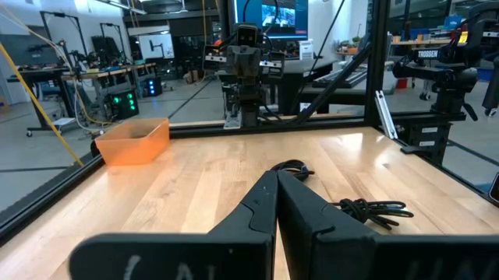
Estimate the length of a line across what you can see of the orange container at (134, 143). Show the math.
Actual size ≈ 18.0 cm
Opposite edges: (96, 143), (168, 140)
Size in pixels = √((168 - 96)² + (143 - 140)²) = 72 px
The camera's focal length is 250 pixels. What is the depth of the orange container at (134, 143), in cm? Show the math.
Depth = focal length · actual size / size in pixels = 250 · 18.0 / 72 = 62.5 cm
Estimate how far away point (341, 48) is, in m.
5.157
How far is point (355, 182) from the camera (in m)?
0.458
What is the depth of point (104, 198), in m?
0.461
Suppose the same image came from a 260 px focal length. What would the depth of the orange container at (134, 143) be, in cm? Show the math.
Depth = focal length · actual size / size in pixels = 260 · 18.0 / 72 = 65.0 cm
